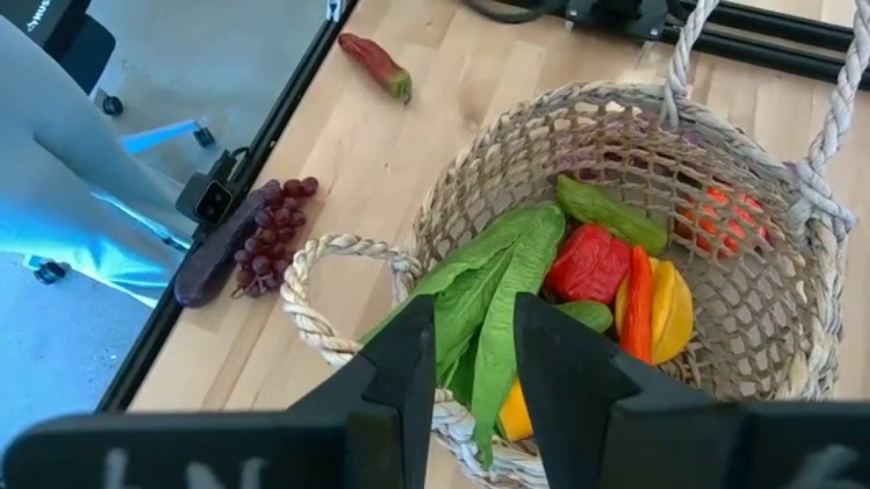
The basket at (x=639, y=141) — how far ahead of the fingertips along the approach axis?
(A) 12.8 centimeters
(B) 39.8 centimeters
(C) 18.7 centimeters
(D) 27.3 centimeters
D
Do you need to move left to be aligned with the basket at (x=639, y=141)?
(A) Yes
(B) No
B
